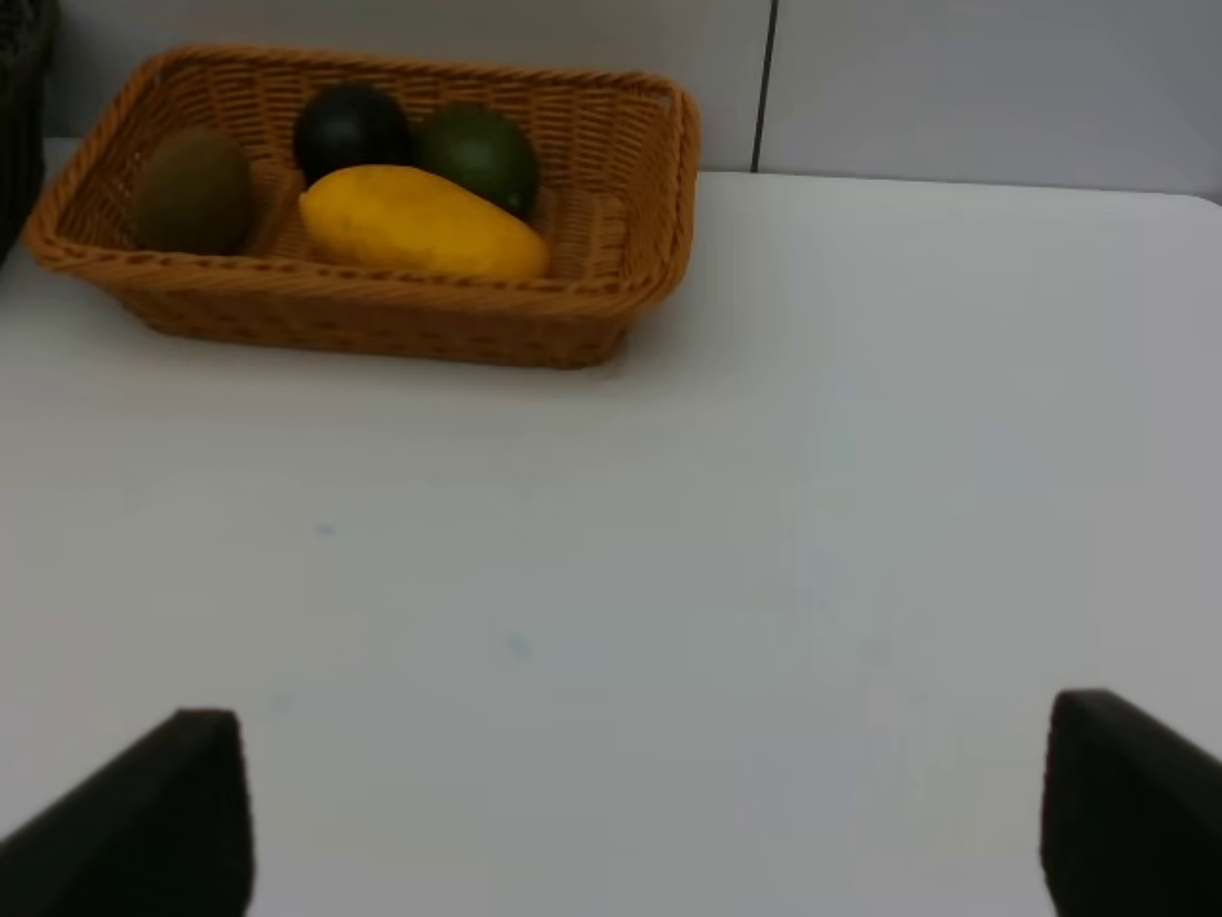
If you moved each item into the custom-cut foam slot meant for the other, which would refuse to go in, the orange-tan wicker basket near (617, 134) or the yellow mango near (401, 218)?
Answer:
the orange-tan wicker basket
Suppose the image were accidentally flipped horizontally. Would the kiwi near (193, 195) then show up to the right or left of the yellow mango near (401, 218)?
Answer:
right
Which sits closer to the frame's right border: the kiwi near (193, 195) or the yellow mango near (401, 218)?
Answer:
the yellow mango
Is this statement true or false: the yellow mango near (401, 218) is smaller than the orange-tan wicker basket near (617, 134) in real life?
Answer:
true
